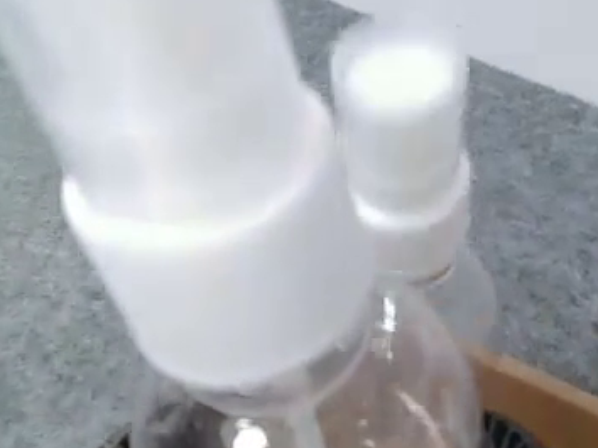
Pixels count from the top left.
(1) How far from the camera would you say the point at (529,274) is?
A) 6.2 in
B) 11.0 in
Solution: B
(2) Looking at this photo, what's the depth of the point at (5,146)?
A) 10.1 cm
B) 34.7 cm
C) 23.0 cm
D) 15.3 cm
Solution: B
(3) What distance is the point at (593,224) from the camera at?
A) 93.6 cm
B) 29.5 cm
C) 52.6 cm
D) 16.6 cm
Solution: B
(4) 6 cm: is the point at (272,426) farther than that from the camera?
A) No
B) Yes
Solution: B
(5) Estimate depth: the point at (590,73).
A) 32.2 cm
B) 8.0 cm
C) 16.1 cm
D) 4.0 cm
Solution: A
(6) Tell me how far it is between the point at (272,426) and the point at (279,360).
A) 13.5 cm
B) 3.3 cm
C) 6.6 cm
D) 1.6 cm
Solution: D
